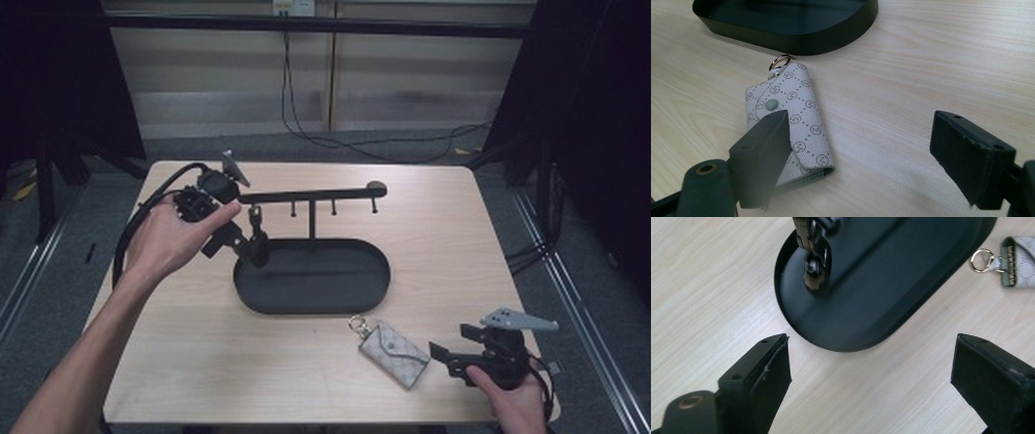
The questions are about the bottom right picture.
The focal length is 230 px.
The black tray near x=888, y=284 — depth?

About 27.4 centimetres.

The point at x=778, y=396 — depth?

About 8.5 centimetres.

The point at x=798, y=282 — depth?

About 26.4 centimetres.

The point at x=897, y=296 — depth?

About 27.5 centimetres.

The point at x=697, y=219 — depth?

About 26.1 centimetres.

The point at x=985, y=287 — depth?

About 28.6 centimetres.

